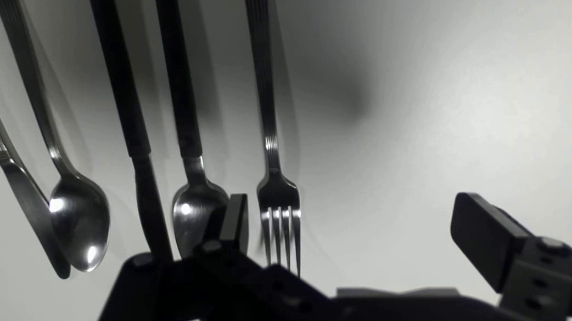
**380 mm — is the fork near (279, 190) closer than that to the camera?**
yes

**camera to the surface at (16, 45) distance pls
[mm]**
208 mm

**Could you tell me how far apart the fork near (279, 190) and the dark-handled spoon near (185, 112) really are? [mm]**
75 mm

